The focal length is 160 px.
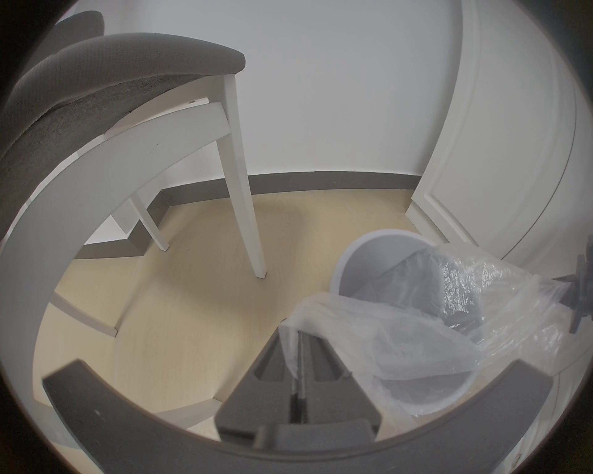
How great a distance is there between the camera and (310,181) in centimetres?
67.9

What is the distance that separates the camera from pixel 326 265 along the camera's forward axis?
17.90 inches

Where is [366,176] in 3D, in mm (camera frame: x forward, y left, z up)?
(695, -336, 290)

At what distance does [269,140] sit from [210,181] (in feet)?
0.955

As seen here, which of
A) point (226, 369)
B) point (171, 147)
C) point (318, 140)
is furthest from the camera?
point (318, 140)

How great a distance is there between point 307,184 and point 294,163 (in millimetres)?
114

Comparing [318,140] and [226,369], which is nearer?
[226,369]

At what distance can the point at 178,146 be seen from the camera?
0.099 metres

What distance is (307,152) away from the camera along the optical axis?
57.9 cm

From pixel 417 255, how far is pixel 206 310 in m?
0.458

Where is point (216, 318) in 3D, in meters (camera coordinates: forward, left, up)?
(0.337, 0.195, -0.197)

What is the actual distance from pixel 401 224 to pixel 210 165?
80.6 centimetres

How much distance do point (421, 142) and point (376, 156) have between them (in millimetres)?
263

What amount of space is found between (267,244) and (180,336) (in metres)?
0.355

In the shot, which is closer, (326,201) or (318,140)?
(318,140)

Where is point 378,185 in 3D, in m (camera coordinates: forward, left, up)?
(0.737, -0.420, 0.269)

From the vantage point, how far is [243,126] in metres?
0.466

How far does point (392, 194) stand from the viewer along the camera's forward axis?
2.407 ft

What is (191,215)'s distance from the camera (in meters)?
0.580

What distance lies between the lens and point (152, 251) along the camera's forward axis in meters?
0.449

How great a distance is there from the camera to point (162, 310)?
327mm

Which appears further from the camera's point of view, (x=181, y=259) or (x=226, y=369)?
(x=181, y=259)

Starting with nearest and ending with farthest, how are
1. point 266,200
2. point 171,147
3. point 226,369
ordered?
point 171,147 < point 226,369 < point 266,200
